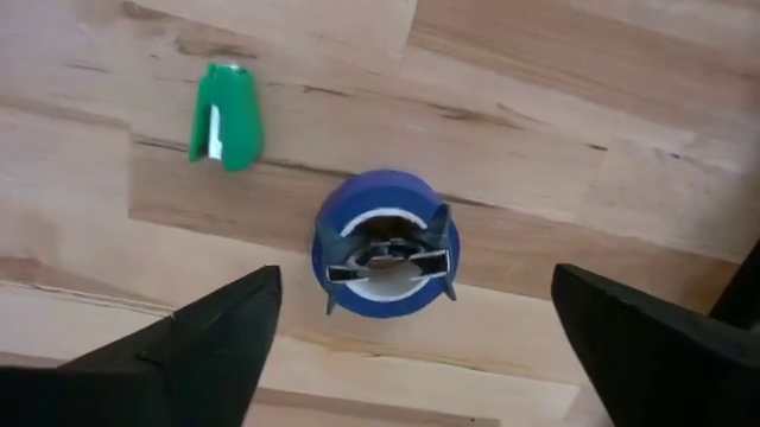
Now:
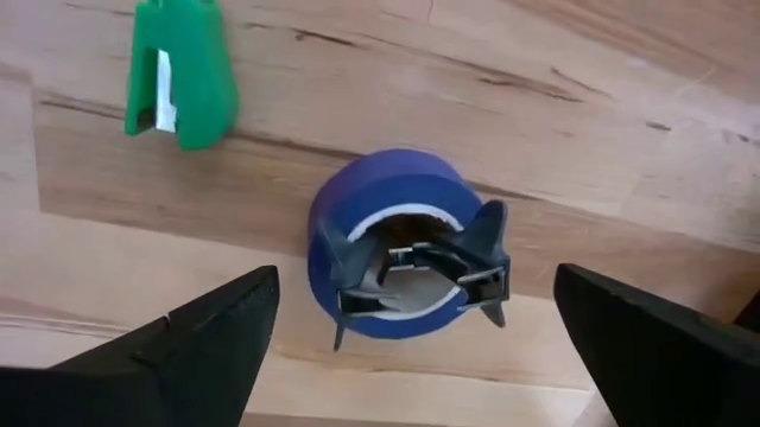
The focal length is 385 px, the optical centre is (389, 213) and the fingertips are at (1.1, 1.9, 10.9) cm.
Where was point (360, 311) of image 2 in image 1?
[341, 279]
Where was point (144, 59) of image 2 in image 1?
[202, 112]
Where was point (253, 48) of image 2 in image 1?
[274, 99]
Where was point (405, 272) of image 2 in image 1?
[385, 261]
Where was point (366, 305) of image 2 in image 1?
[345, 275]
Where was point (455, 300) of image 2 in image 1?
[424, 283]
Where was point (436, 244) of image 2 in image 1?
[406, 239]
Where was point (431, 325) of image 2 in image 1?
[411, 307]
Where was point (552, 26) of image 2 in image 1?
[495, 74]
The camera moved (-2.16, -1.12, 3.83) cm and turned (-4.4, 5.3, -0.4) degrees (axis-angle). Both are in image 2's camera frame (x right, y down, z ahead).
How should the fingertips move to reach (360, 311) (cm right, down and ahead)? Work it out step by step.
Match in image 1: (341, 279)
Lens distortion: small
With the camera's turn undone = (341, 279) rotated by (4.4, -5.3, 0.4) degrees = (305, 249)
Shift in y = 249 - 311 = -62 px
Pixels from centre = 249 - 213 = 36 px
Depth = (focal length * move down - pixels from centre * move ahead) / shift = (385 * (-1.12) - 36 * 3.83) / (-62) = (-431.2 - 137.88) / (-62) = -569.08 / (-62) = 9.2 cm
Right of the camera = (x - centre x) * depth / focal length = (360 - 389) * 9.2 / 385 = -0.7 cm
Down from the camera = (y - centre y) * depth / focal length = (311 - 213) * 9.2 / 385 = 2.3 cm
Offset = (right, down, depth) - fingertips = (-0.7, 2.3, 9.2) - (1.1, 1.9, 10.9) = (-1.8, 0.4, -1.7) cm
Between the fingers? yes
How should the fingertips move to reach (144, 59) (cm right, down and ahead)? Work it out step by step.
Match in image 1: (202, 112)
Lens distortion: small, but there's too little parallax to triangulate reliably
Depth ≈ 9.3 cm
Right of the camera = (x - centre x) * depth / focal length = (144 - 389) * 9.3 / 385 = -5.9 cm
Down from the camera = (y - centre y) * depth / focal length = (59 - 213) * 9.3 / 385 = -3.7 cm
Offset = (right, down, depth) - fingertips = (-5.9, -3.7, 9.3) - (1.1, 1.9, 10.9) = (-7.0, -5.6, -1.6) cm
Between the fingers? no
